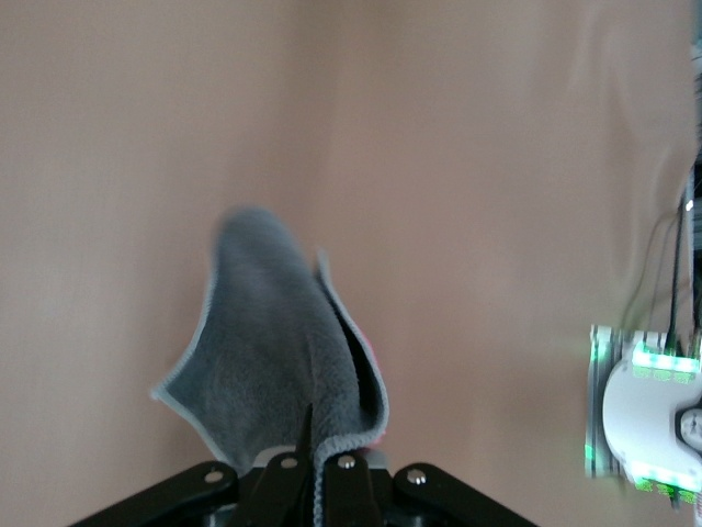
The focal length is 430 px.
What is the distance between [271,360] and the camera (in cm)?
24.4

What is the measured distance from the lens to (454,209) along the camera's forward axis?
19.48 inches

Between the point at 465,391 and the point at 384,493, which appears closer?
the point at 384,493

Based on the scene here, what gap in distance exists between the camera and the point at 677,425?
50.4 centimetres

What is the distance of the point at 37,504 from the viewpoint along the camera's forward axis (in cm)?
30.6

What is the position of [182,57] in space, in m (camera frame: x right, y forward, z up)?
(-0.152, 0.373, 0.186)

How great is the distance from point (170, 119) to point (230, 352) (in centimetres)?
22.4

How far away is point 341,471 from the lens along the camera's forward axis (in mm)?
112

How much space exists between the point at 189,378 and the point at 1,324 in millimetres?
158

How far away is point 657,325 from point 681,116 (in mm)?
370

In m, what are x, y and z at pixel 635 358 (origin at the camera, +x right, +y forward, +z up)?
(0.396, 0.592, -0.127)

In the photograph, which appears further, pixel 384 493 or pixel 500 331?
pixel 500 331

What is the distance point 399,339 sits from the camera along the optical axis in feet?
1.47

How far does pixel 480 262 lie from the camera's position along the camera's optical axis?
50.7cm

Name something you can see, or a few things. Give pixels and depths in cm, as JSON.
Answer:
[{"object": "towel", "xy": [274, 351], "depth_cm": 24.3}]

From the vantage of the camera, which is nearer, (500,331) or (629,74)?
(500,331)

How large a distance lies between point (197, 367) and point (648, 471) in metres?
0.61

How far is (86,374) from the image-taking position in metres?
0.32
